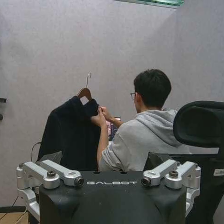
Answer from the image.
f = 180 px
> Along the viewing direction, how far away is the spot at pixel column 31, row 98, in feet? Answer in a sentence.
Relative to the camera, the spot at pixel column 31, row 98 sits at a depth of 5.6 feet.
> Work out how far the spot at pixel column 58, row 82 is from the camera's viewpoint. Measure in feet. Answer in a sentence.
From where the picture was taken, the spot at pixel column 58, row 82 is about 5.8 feet away.
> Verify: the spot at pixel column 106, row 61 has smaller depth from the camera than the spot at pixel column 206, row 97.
No
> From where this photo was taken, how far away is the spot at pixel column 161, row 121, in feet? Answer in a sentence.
The distance between the lens and the spot at pixel column 161, row 121 is 2.9 feet.
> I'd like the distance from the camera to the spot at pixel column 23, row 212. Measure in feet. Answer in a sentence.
The distance from the camera to the spot at pixel column 23, row 212 comes out to 5.6 feet.
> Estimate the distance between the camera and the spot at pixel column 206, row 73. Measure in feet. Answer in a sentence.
The distance from the camera to the spot at pixel column 206, row 73 comes out to 5.1 feet.
